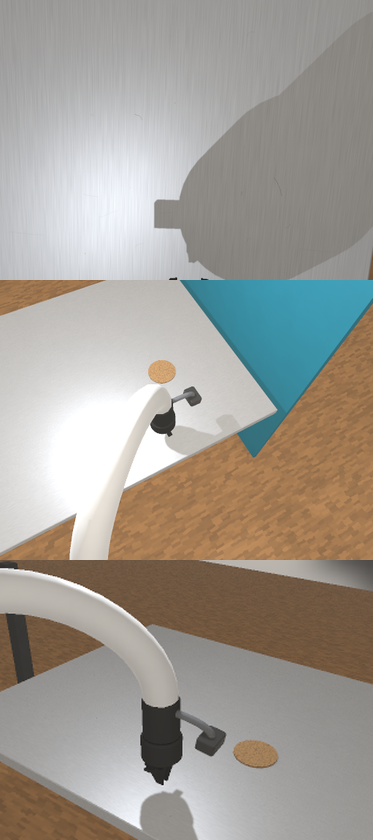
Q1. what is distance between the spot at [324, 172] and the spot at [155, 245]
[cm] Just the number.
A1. 10.8

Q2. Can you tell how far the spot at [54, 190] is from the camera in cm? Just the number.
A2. 16.3

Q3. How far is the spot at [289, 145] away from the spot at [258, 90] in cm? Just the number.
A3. 3.5

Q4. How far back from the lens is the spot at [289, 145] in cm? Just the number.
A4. 15.5

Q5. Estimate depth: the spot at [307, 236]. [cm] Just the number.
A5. 16.2

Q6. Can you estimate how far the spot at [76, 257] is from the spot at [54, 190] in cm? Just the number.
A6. 4.4

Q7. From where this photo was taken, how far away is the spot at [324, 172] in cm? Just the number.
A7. 15.6

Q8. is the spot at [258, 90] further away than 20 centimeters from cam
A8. No.

